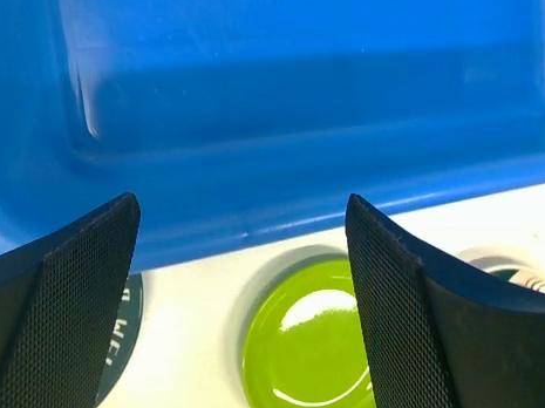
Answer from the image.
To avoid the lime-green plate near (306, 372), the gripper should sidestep left.
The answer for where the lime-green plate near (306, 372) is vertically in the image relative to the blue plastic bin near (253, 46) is down.
